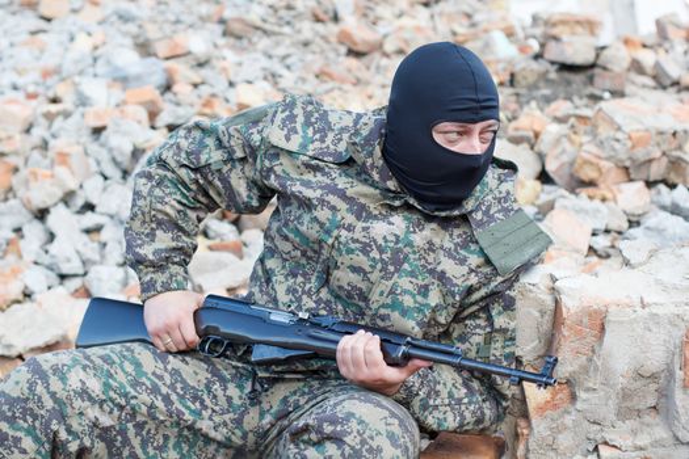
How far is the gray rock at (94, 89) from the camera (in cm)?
630.5
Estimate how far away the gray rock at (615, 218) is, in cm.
482.0
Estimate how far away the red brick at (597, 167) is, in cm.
520.3
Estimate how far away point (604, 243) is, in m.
4.633
